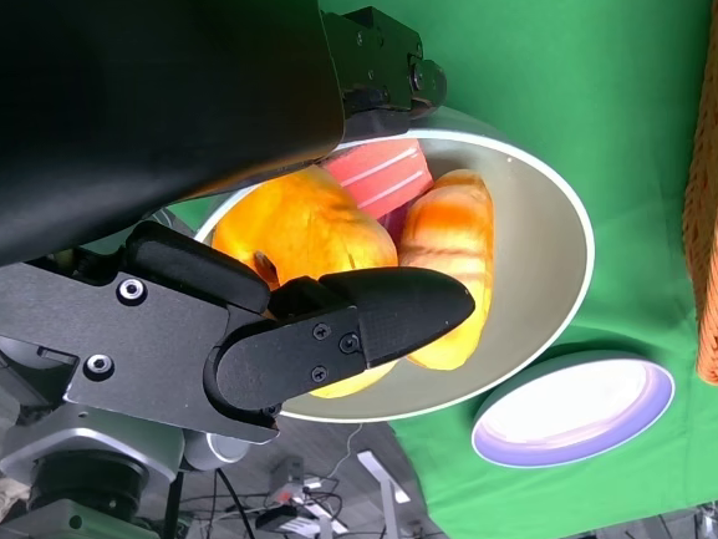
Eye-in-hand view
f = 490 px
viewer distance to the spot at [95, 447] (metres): 0.416
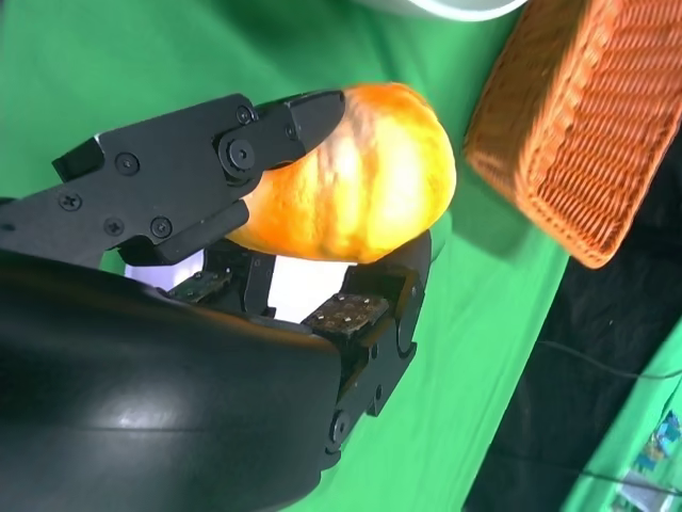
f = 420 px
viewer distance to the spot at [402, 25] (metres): 0.272
